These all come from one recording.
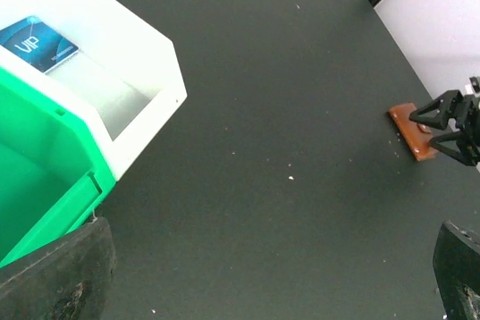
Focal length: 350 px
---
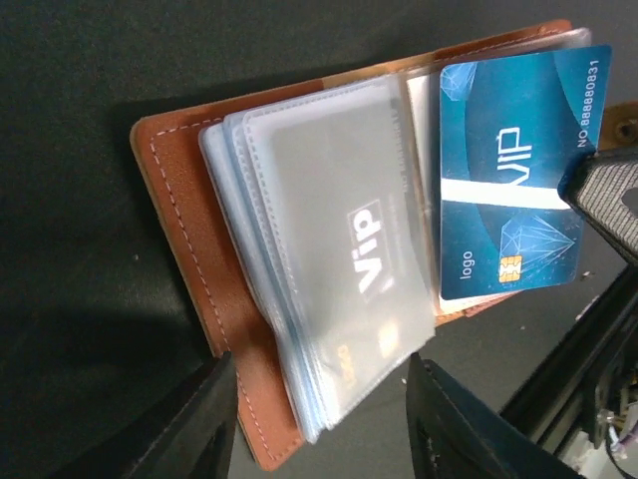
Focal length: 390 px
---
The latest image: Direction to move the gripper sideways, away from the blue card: left.
